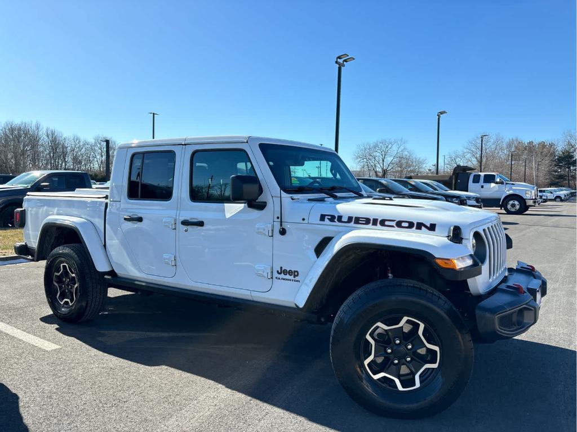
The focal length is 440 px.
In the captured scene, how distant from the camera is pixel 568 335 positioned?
4445 millimetres

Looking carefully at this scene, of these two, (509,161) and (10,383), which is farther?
(509,161)

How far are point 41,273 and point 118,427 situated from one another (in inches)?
214

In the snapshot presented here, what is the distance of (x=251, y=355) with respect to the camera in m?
3.94

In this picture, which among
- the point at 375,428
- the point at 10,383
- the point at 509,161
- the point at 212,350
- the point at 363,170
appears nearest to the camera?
the point at 375,428

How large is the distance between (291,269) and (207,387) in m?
1.09

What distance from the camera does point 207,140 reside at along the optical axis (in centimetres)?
389

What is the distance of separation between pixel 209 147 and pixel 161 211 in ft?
2.48

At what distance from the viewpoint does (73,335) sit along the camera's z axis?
441cm

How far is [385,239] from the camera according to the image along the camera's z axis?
291 cm

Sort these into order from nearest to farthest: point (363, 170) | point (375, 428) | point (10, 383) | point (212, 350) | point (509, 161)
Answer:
1. point (375, 428)
2. point (10, 383)
3. point (212, 350)
4. point (363, 170)
5. point (509, 161)

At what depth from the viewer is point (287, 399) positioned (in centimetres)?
315

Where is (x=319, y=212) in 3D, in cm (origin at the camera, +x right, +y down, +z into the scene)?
(23, -3, 328)

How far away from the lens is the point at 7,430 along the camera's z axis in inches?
106

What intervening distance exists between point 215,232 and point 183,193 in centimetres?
54

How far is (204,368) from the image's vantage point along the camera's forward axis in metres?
3.63

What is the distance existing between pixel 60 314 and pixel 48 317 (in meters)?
0.39

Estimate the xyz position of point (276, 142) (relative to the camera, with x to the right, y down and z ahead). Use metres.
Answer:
(-0.11, -0.65, 3.91)

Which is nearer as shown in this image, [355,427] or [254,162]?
[355,427]

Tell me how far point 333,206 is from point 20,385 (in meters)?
2.69

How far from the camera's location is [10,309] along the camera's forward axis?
521 centimetres

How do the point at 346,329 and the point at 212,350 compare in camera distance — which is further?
the point at 212,350

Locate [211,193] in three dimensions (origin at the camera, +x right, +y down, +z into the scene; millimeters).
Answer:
(-668, -193, 3832)
